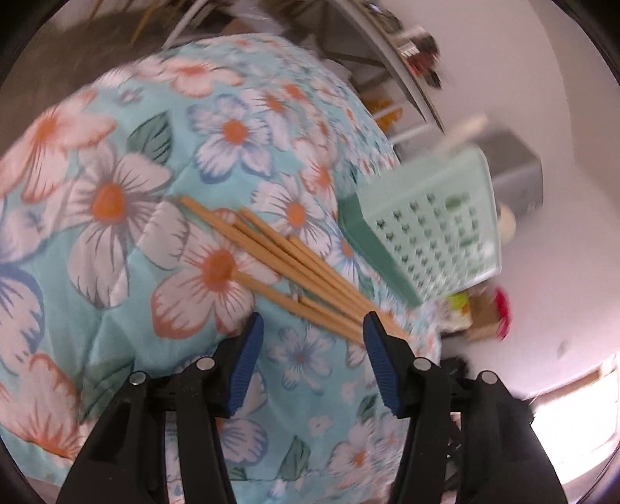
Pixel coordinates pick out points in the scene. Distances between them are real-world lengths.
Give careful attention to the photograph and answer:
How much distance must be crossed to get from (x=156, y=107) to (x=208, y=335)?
118 mm

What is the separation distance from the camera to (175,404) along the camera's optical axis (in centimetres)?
5.9

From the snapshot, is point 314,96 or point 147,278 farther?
point 314,96

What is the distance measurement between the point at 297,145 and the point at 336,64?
1393 mm

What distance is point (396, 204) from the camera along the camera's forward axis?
7.18 inches

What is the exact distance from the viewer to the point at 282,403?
0.345 ft

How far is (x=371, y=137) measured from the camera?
1.239 ft

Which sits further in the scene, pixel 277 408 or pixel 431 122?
pixel 431 122

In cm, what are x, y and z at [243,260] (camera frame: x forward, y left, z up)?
(11.5, 3.3, 0.0)

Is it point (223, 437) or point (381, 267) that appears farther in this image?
point (381, 267)

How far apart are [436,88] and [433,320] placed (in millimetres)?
2133

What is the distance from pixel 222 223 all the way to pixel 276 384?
0.083 metres

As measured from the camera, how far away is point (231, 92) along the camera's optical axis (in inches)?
4.88

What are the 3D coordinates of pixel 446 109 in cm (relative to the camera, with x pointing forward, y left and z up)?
(160.3, -126.2, 139.1)

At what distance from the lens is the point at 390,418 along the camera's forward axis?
0.187 metres

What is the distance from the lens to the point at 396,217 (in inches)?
7.57

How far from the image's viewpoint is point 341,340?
0.159 meters
